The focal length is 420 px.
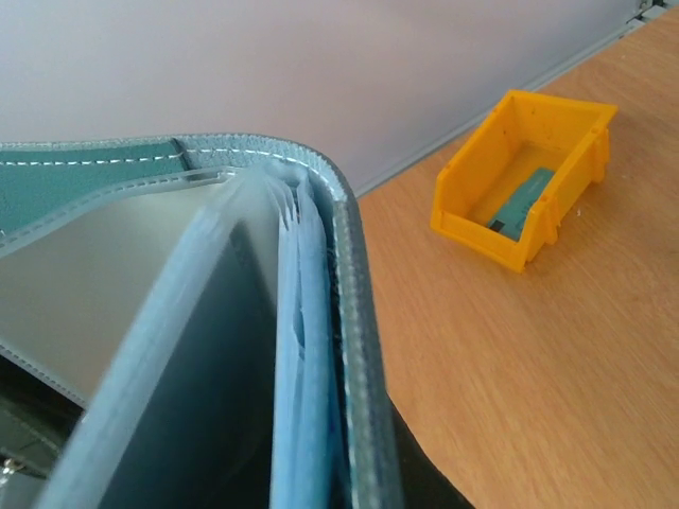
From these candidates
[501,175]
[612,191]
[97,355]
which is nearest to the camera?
[97,355]

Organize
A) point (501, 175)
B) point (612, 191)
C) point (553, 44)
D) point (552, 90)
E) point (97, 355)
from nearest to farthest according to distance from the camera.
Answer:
point (97, 355), point (612, 191), point (501, 175), point (552, 90), point (553, 44)

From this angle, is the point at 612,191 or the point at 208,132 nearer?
the point at 612,191

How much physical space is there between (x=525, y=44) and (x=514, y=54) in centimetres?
2.0

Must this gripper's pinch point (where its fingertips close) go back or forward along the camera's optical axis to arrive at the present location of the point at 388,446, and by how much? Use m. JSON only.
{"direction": "back", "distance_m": 0.035}

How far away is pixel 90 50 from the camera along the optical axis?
456 millimetres

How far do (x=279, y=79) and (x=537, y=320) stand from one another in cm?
41.5

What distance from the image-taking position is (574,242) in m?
0.43

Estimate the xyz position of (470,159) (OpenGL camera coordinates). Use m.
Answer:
(0.151, 0.104, -0.470)

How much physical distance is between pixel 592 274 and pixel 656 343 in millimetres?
80

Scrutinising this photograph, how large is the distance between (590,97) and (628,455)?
16.21 inches

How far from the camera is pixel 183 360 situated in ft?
0.26

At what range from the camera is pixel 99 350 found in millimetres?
116

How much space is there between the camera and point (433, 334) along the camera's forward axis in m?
0.45

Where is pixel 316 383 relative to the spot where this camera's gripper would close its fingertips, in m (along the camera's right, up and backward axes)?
(-0.003, 0.017, 0.043)

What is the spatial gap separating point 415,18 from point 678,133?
1.062ft

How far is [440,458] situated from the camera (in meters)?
0.38

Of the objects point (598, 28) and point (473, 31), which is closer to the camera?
point (473, 31)

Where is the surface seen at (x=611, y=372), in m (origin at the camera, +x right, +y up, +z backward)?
(0.235, -0.104, -0.353)

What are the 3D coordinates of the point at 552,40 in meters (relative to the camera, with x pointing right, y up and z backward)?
(0.310, 0.303, -0.594)

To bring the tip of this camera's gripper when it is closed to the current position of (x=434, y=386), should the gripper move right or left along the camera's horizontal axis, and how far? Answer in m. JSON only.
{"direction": "right", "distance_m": 0.098}

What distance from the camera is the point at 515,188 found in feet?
1.62

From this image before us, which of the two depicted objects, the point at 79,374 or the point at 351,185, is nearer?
the point at 79,374

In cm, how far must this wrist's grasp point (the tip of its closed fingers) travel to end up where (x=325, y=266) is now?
4.2

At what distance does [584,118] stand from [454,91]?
0.23 metres

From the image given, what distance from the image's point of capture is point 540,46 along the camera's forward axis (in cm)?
59.4

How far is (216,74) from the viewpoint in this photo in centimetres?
51.0
